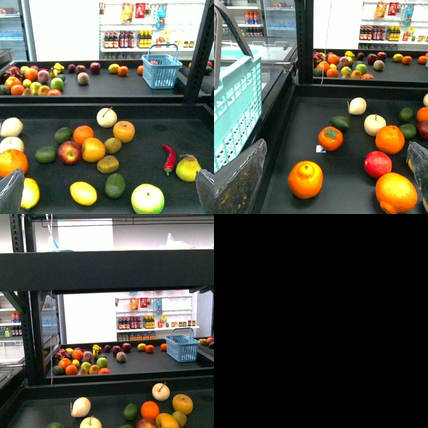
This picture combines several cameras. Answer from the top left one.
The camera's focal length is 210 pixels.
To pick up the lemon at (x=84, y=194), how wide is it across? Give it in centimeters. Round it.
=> 8
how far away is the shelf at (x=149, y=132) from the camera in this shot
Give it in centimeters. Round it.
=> 89
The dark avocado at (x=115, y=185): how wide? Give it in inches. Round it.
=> 2
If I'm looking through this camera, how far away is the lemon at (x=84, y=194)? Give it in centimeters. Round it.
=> 56
